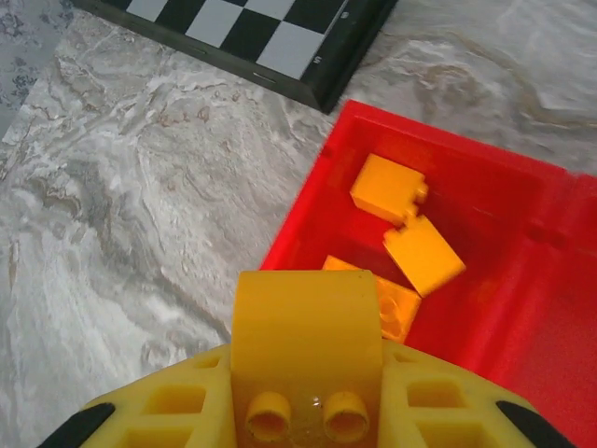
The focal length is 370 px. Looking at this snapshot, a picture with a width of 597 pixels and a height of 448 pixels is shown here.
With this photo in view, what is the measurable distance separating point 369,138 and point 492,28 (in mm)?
153

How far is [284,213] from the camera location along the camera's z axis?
293 millimetres

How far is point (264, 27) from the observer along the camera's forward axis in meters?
0.288

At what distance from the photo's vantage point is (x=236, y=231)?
0.301 meters

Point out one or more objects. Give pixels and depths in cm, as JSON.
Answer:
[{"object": "checkerboard", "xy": [261, 37], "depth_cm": 28.6}]

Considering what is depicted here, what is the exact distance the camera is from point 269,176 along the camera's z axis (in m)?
0.304

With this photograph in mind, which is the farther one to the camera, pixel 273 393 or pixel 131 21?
pixel 131 21

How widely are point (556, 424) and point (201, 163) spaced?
12.38 inches

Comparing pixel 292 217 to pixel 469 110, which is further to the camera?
pixel 469 110

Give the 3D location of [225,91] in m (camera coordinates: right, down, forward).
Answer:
(-0.069, -0.123, 0.336)

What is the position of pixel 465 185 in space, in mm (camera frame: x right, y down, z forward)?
(101, -24, 221)

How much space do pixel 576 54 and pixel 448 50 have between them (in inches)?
3.37

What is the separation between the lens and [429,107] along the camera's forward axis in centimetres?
27.7

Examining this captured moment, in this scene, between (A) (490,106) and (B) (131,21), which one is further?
(B) (131,21)

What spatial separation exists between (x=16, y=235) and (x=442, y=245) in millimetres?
410

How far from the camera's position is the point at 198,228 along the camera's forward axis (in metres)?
0.313

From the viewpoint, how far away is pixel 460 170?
8.10 inches

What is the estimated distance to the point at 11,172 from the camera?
39.6cm
